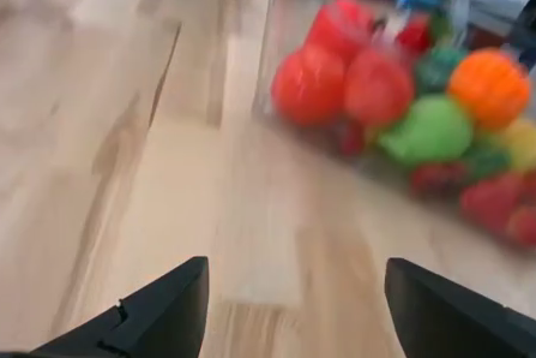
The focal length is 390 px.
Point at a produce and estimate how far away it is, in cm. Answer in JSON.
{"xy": [417, 106], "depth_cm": 25.0}
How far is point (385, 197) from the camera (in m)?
0.254
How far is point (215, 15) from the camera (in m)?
0.393
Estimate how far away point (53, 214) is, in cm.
17.9
